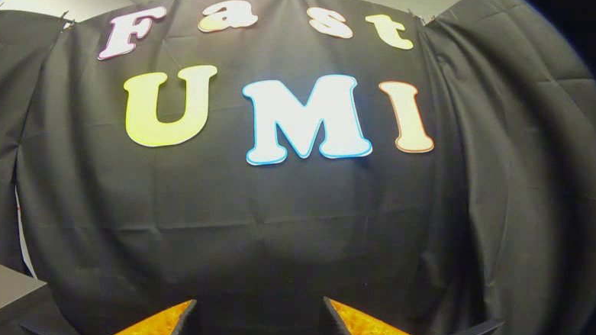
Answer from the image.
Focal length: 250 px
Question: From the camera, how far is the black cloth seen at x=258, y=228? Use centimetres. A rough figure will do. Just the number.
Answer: 64

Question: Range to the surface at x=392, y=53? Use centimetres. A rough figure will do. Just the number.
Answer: 85

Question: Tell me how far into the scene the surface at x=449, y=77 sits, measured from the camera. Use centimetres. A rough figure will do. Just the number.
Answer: 82

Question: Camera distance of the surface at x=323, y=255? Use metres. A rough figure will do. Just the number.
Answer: 0.65

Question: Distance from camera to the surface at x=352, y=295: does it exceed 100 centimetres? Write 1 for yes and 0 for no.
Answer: 0

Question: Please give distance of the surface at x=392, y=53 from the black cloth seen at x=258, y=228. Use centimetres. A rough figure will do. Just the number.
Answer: 90

